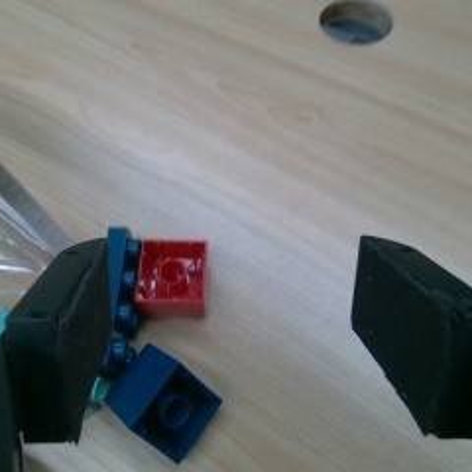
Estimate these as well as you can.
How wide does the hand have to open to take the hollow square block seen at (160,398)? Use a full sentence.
From the image, the width of the hollow square block seen at (160,398) is estimated at 1.6 in.

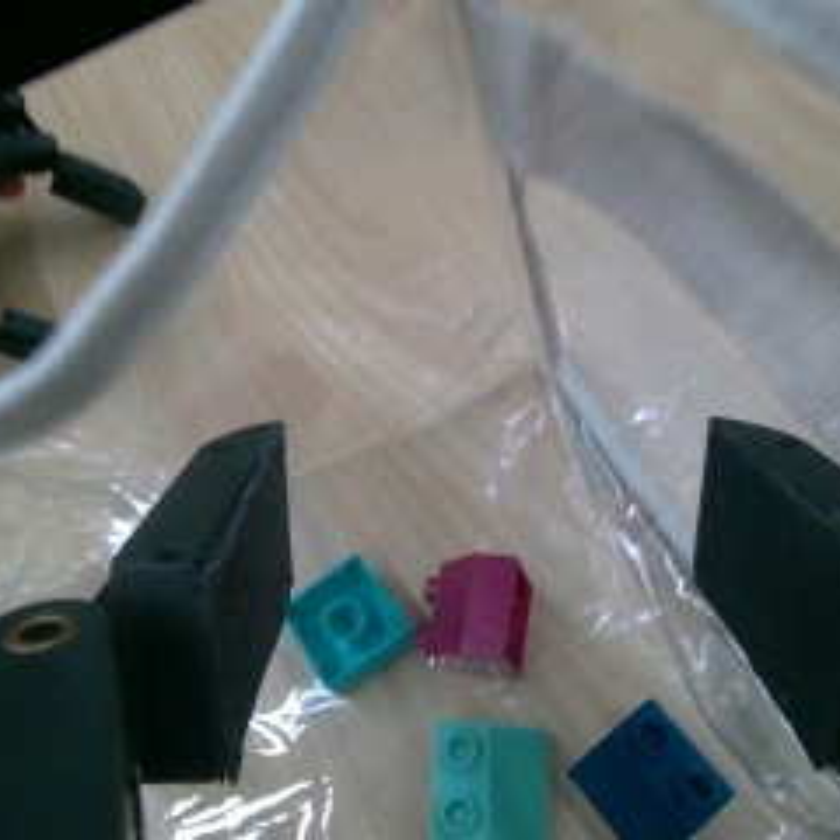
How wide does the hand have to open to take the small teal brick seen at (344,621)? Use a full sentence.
From the image, the width of the small teal brick seen at (344,621) is estimated at 1.2 in.

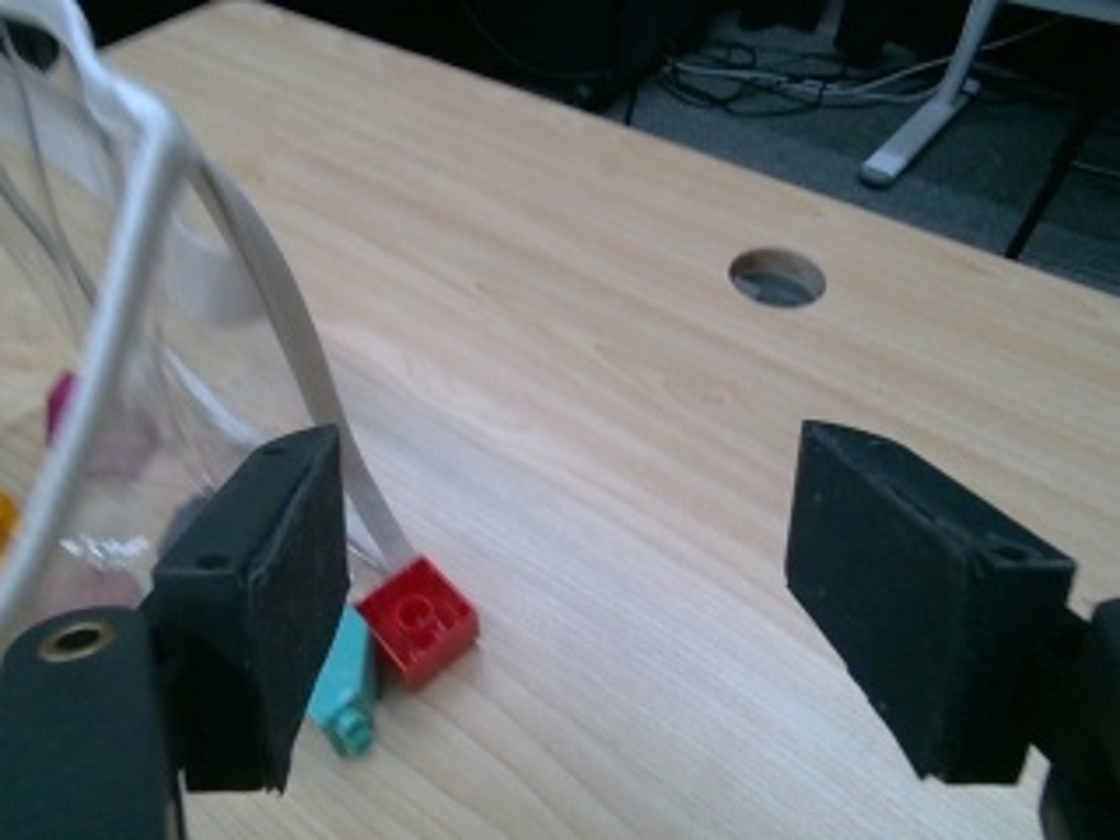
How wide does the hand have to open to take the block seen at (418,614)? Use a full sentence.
From the image, the width of the block seen at (418,614) is estimated at 1.3 in.

